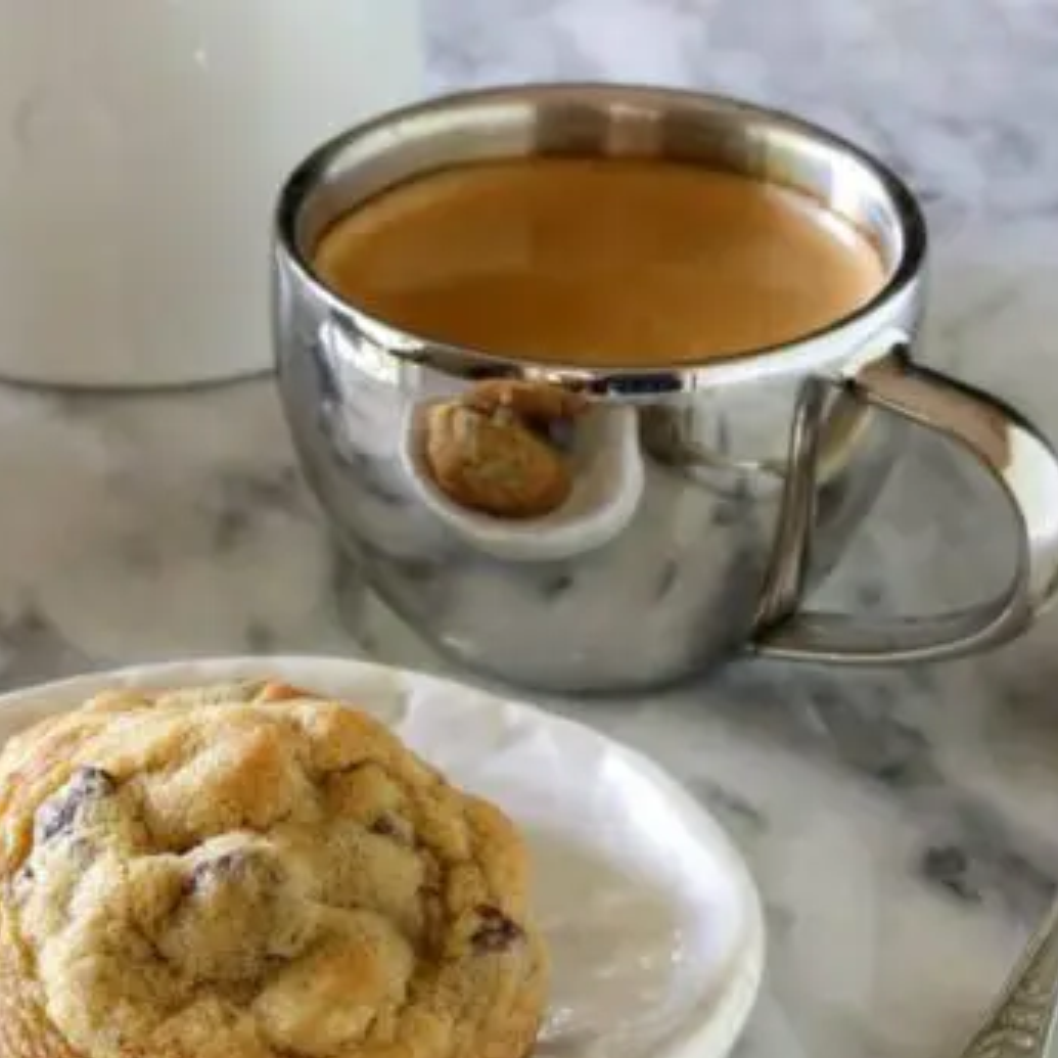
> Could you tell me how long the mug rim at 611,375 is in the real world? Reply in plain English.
Best guess, 0.083 m.
